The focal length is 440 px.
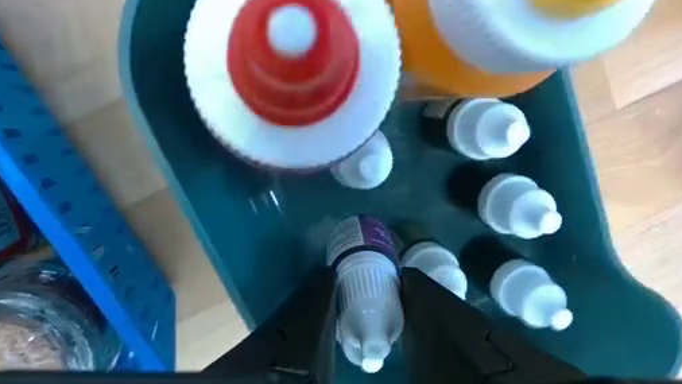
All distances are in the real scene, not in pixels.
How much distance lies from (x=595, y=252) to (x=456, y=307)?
78 mm

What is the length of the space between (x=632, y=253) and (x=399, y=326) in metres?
0.140

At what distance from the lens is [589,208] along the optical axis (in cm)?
13.1

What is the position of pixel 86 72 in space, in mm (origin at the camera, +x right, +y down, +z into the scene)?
(-82, -39, 138)

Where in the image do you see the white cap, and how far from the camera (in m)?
(369, 320), 0.089 m

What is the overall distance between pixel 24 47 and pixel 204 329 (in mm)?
112

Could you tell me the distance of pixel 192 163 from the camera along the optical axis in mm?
96

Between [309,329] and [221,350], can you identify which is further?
[221,350]

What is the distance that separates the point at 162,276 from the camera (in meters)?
0.154

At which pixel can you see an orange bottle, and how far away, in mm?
(522,19), 56 mm

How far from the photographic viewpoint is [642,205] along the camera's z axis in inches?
6.97

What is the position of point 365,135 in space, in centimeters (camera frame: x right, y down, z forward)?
(0.3, -0.7, 5.7)

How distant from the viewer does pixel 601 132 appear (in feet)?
0.550

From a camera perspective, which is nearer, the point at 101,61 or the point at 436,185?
the point at 101,61

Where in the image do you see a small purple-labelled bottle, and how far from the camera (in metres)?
(363, 287), 0.094 metres

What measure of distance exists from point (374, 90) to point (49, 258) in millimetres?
113

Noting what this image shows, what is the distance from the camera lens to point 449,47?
6.7 cm

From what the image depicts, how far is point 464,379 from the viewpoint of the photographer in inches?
2.69

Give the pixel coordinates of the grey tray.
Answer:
(200, 125)

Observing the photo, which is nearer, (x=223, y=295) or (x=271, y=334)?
(x=271, y=334)

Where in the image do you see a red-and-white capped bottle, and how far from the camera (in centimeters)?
(290, 58), 4.8 centimeters

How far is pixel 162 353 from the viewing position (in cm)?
10.8
